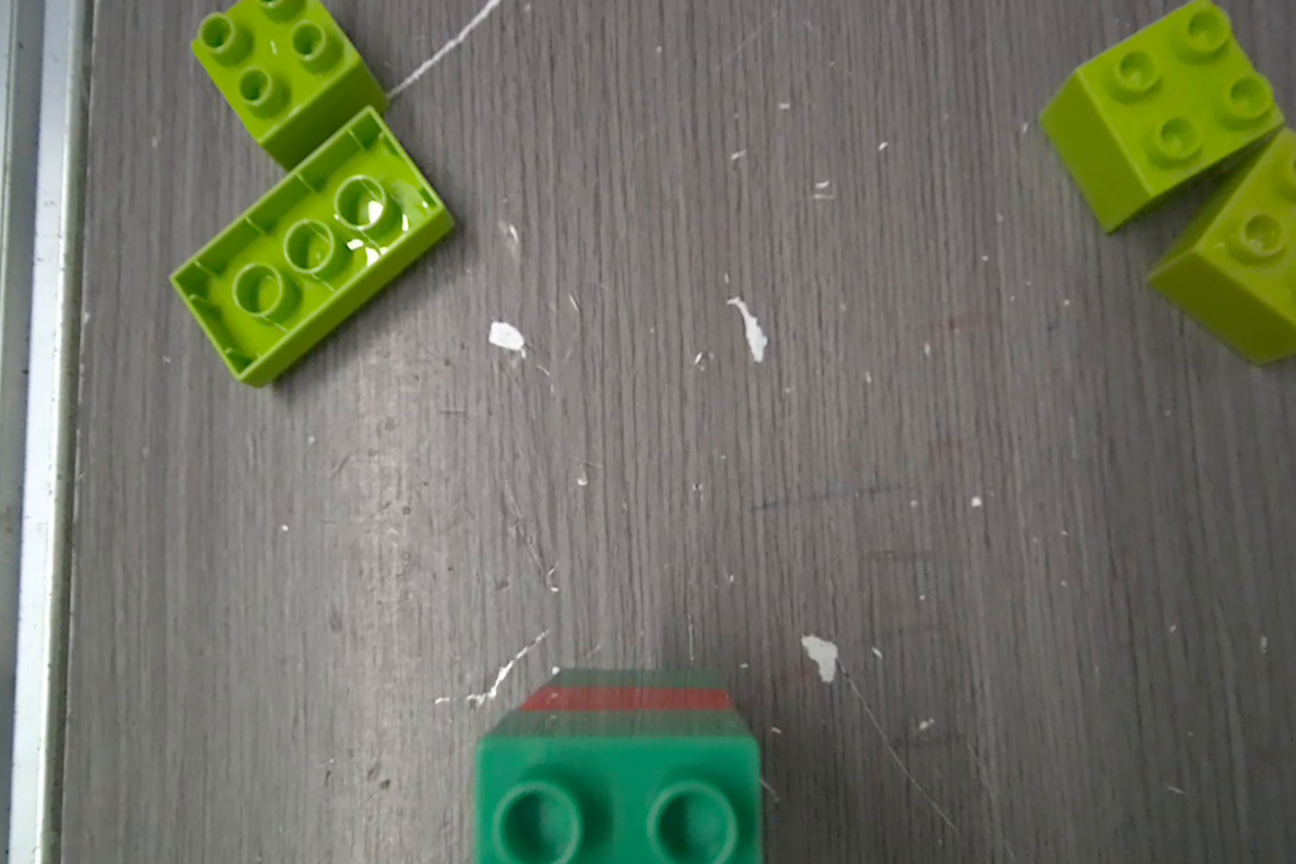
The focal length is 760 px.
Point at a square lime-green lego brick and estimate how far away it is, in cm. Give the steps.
Position in the image: (1163, 107)
Endpoints: (1118, 45), (1199, 176)
Apparent span = sqrt((1199 - 1118)^2 + (176 - 45)^2) = 154 px
Real span ≈ 3.1 cm
Depth = focal length * real span / apparent span = 760 * 3.1 / 154 = 15.3 cm
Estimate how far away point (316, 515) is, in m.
0.193
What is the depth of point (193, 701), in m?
0.192
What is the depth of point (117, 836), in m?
0.192
